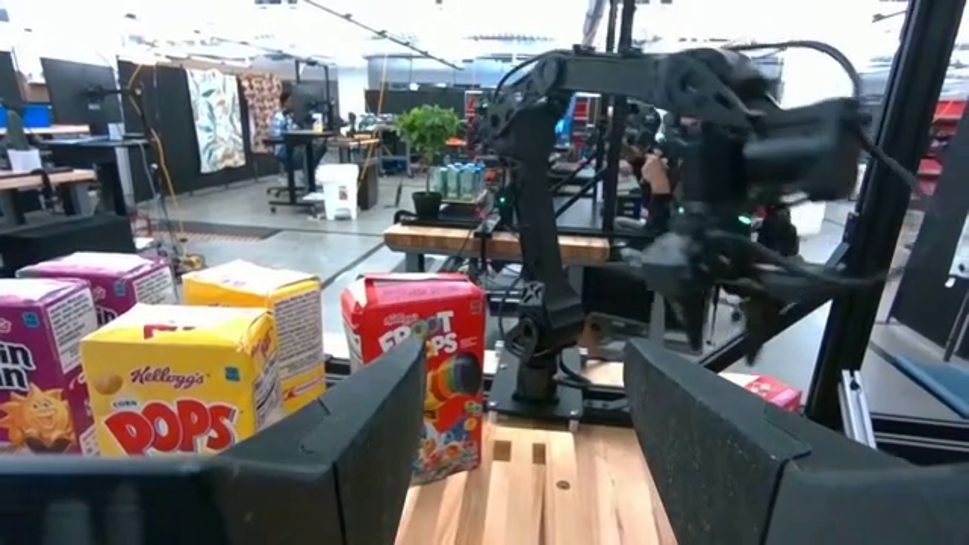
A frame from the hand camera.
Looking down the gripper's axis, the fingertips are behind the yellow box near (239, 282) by 16.7 centimetres.
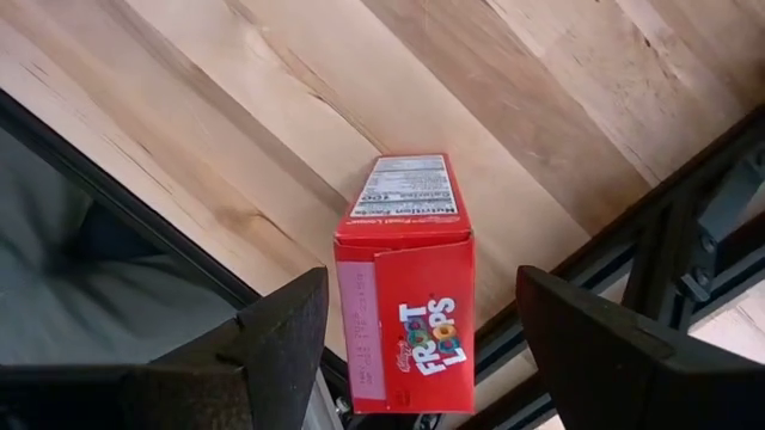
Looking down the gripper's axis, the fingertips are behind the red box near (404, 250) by 1.4 centimetres.
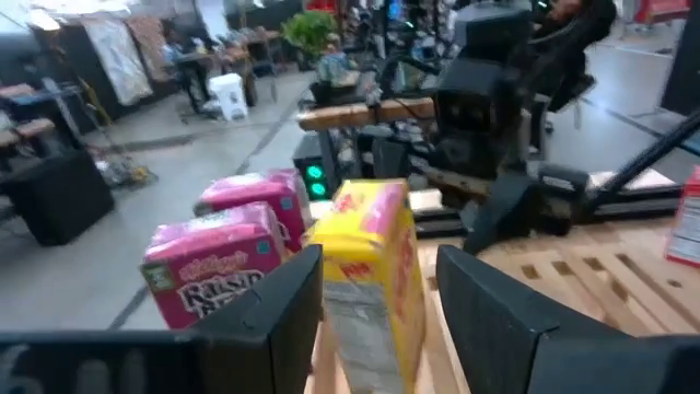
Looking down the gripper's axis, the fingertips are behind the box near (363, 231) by 5.4 centimetres.
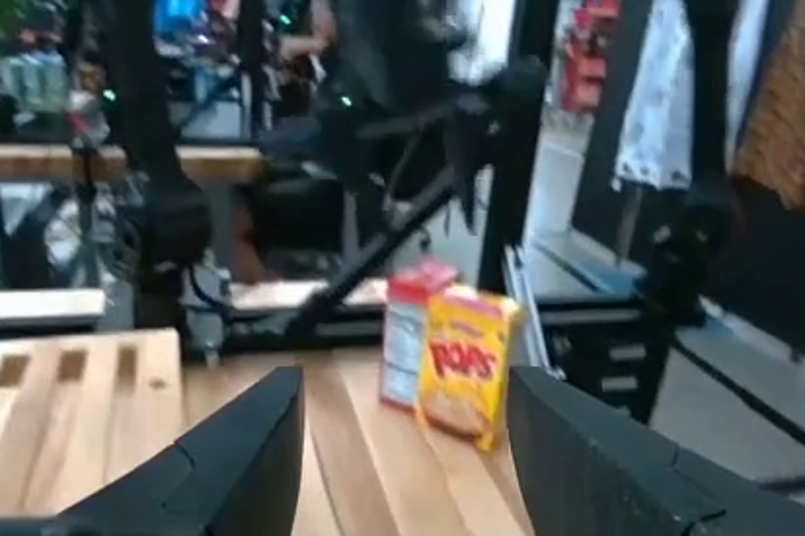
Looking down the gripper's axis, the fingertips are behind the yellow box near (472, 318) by 37.3 centimetres.
